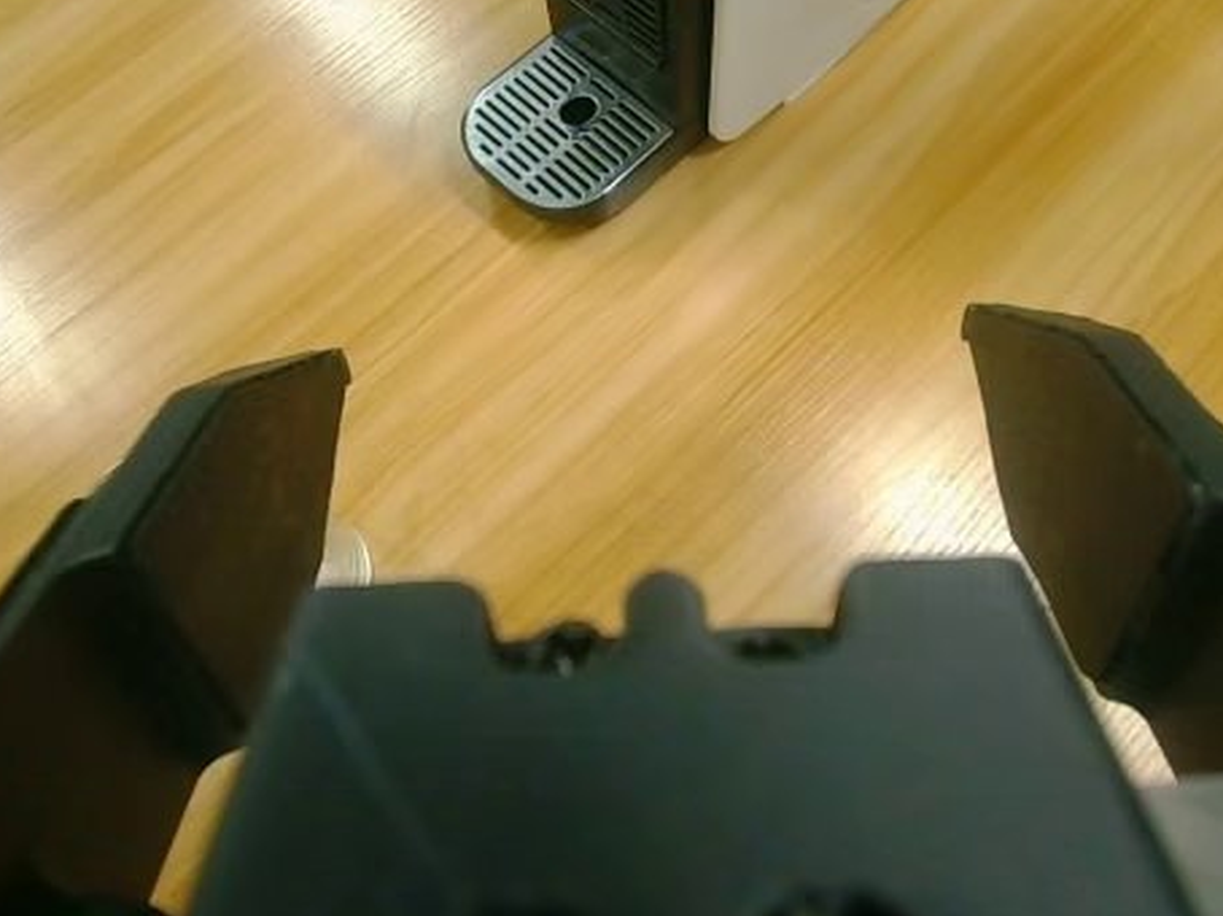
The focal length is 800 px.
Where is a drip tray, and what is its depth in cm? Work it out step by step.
Location: (558, 136)
Opposite edges: (497, 81), (632, 197)
Apparent size = √((632 - 497)² + (197 - 81)²) = 178 px
Actual size ≈ 8.6 cm
Depth = focal length · actual size / apparent size = 800 · 8.6 / 178 = 38.7 cm
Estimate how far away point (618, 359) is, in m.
0.353
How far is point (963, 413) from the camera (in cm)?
34.1
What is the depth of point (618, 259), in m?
0.371
